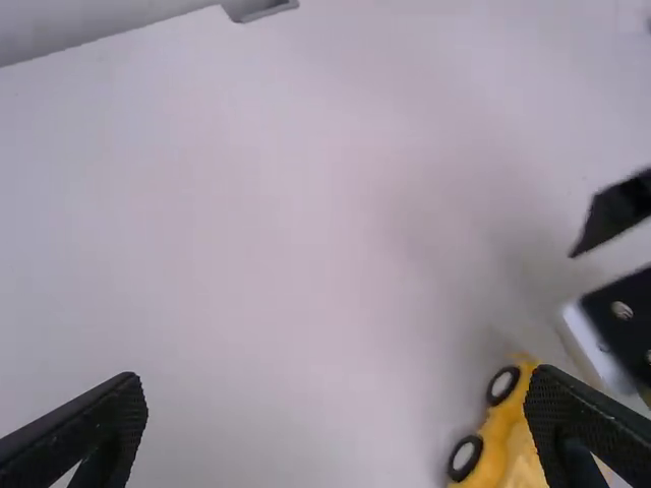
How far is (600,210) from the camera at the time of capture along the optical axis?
0.21m

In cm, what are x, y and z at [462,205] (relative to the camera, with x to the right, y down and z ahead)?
(9.6, -3.2, 29.8)

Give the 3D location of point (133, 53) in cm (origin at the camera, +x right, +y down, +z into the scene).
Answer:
(-15.8, -15.3, 31.0)

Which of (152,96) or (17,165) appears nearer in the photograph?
(17,165)

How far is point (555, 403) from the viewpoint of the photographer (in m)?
0.08

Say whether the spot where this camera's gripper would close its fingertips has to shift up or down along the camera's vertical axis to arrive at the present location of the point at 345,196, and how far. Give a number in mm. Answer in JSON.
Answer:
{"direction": "up", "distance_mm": 71}

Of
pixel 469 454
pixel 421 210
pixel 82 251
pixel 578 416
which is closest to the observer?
pixel 578 416

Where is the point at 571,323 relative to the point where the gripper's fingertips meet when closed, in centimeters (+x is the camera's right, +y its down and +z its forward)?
(9.9, -0.3, 7.1)

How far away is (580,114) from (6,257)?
455 millimetres

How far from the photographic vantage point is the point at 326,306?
253 mm

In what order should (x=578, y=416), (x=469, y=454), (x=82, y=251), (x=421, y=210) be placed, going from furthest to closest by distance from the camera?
(x=421, y=210) → (x=82, y=251) → (x=469, y=454) → (x=578, y=416)

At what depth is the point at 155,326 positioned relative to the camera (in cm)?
23.3

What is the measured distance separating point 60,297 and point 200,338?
0.281 ft

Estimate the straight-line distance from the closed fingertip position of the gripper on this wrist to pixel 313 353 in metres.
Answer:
0.15

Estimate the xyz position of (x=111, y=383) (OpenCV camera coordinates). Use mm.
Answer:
(-47, 29, 83)

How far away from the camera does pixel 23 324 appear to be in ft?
0.73

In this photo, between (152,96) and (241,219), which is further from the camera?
(152,96)

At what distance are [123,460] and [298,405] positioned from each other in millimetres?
152

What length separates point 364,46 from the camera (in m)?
0.35

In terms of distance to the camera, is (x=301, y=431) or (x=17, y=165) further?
(x=17, y=165)

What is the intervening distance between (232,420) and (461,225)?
20.0cm

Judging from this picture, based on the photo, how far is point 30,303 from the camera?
0.23 meters

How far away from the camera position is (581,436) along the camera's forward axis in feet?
0.25

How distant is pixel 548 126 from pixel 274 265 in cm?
26.9

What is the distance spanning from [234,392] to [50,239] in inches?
5.86

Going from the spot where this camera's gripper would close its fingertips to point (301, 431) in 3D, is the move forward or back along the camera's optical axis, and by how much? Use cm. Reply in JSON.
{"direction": "forward", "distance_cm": 12.8}

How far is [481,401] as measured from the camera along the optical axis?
9.61 inches
